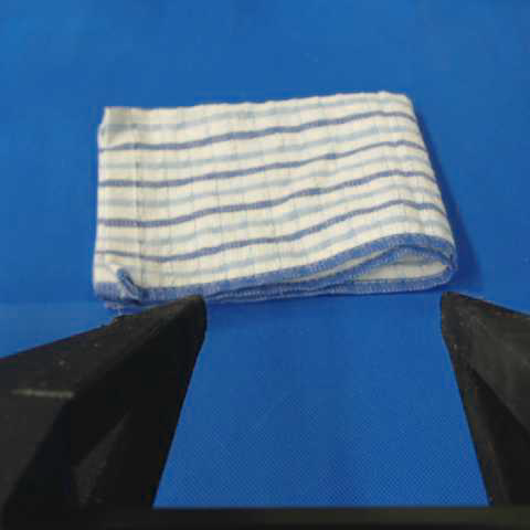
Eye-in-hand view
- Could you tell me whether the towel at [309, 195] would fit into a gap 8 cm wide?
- No.
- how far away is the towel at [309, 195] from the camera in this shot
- Somewhere near 37.1 cm.
